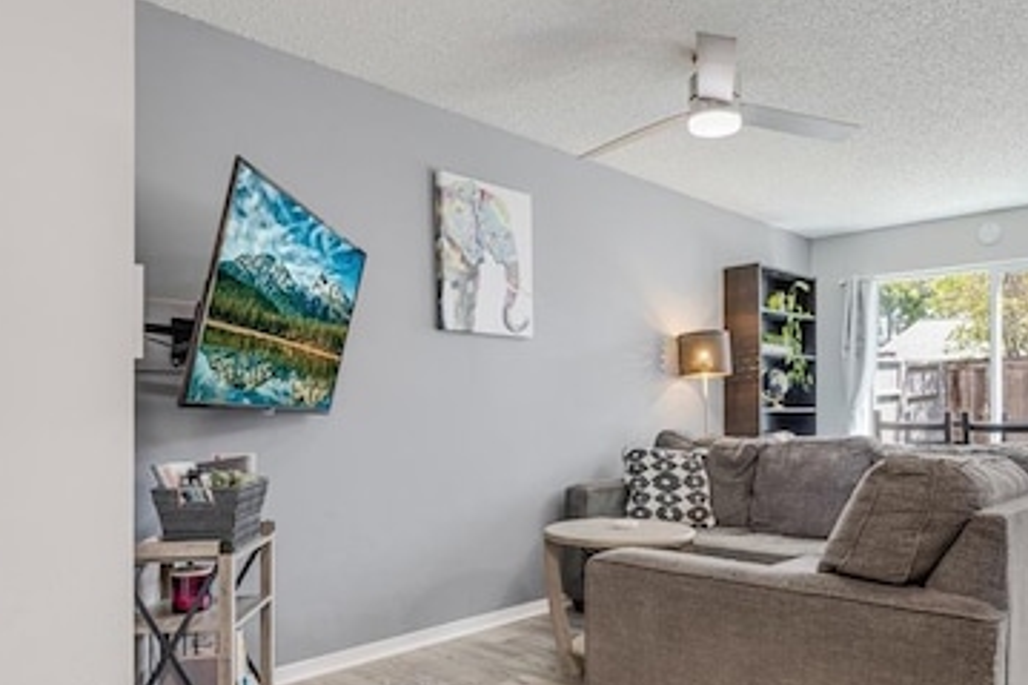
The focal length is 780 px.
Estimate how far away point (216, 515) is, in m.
2.312
